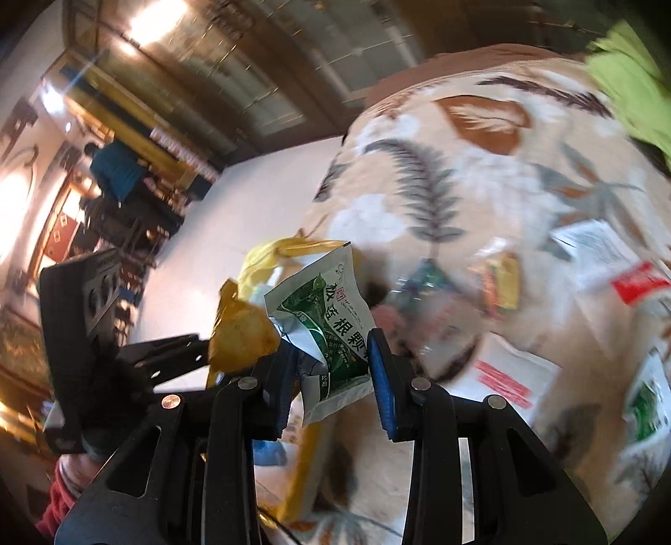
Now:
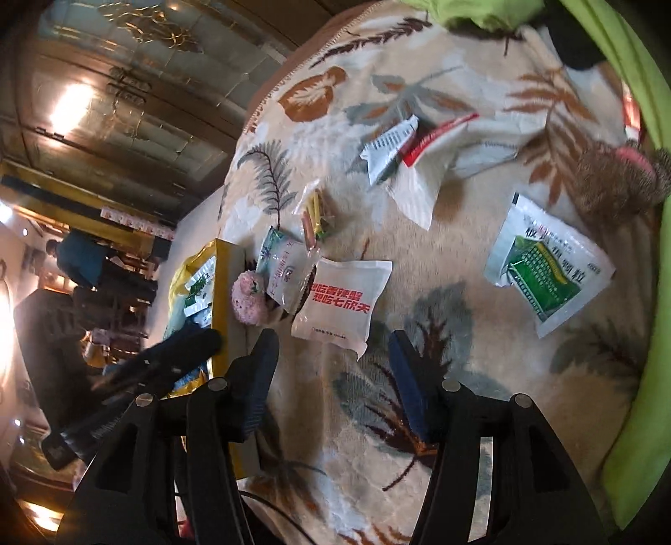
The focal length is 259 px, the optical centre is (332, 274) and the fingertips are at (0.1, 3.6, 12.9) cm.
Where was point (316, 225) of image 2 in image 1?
[510, 297]
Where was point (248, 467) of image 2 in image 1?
[296, 509]
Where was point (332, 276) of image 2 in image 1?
[505, 362]
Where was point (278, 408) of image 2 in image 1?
[363, 462]
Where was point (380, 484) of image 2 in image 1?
out of view
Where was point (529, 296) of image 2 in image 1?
[636, 432]
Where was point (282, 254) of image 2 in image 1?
[445, 307]
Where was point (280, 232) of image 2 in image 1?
[438, 273]
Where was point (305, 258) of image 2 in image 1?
[471, 323]
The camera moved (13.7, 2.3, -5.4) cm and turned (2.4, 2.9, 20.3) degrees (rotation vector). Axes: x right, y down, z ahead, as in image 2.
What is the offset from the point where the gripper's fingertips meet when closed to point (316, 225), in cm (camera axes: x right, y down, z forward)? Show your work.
In image 1: (510, 297)
Lens distortion: too large to triangulate
Depth by eye ≈ 22.0 cm
Right of the camera = (x - centre x) · depth / focal length = (316 - 332) · 22.0 / 259 = -1.4 cm
Down from the camera = (y - centre y) · depth / focal length = (225 - 274) · 22.0 / 259 = -4.2 cm
Offset = (right, down, depth) - fingertips = (-1.4, -4.2, 22.0) - (0.1, 3.6, 12.9) = (-1.5, -7.8, 9.1) cm
Between the fingers? no
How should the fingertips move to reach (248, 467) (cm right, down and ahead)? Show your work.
In image 1: (296, 509)
Lens distortion: too large to triangulate
Depth by eye ≈ 21.0 cm
Right of the camera ≈ -9.1 cm
Down from the camera ≈ 20.8 cm
Offset = (right, down, depth) - fingertips = (-9.1, 20.8, 21.0) - (0.1, 3.6, 12.9) = (-9.2, 17.2, 8.1) cm
Between the fingers? no
